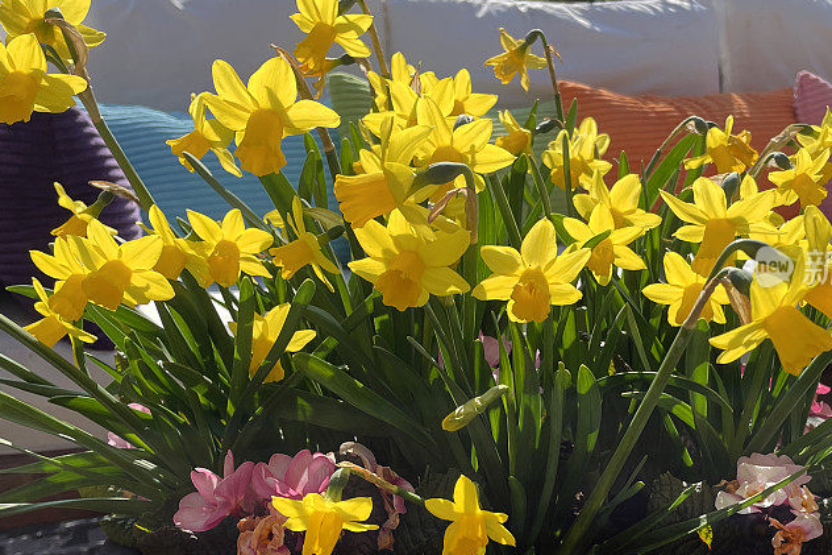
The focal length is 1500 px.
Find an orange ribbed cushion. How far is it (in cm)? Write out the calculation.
Position in the image: (668, 112)
Edge pixels: (565, 107), (791, 115)
Size in the image = sqrt((791 - 565)**2 + (115 - 107)**2) = 226 px
Physical size ~ 45.9 cm
Distance from the camera = focal length * physical size / size in the image = 1500 * 45.9 / 226 = 304.6 cm
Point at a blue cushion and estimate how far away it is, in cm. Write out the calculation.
Position in the image: (175, 175)
Edge pixels: (104, 117), (294, 183)
Size in the image = sqrt((294 - 104)**2 + (183 - 117)**2) = 201 px
Physical size ~ 35.4 cm
Distance from the camera = focal length * physical size / size in the image = 1500 * 35.4 / 201 = 264.2 cm
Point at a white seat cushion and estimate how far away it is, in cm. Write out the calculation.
Position in the image: (574, 32)
Edge pixels: (390, 27), (716, 53)
Size in the image = sqrt((716 - 390)**2 + (53 - 27)**2) = 327 px
Physical size ~ 69.6 cm
Distance from the camera = focal length * physical size / size in the image = 1500 * 69.6 / 327 = 319.3 cm
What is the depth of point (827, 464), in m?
1.540
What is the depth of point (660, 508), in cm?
150.4
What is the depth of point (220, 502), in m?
1.493
